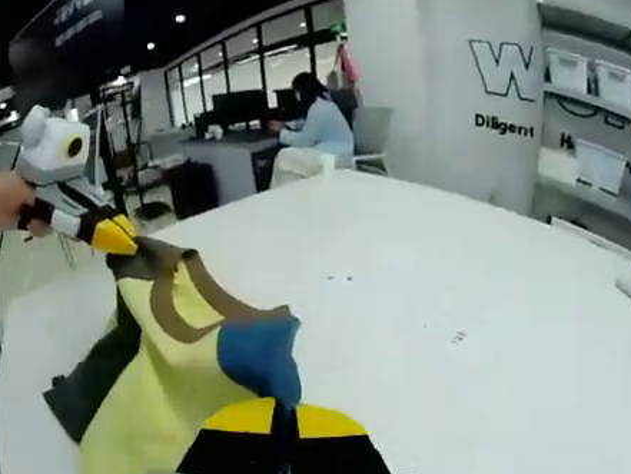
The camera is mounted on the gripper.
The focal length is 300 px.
- Depth of the point at <438, 199> from the viewer? Measure in cm. Number only.
= 83.2
- What's the range from the camera to the point at <316, 121>? Measure in cm. Number only.
= 203.9
- Okay, the desk seen at <377, 226> versus the point at <142, 214>: which one's closer to the camera?
= desk seen at <377, 226>
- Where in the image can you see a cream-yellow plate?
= Not visible
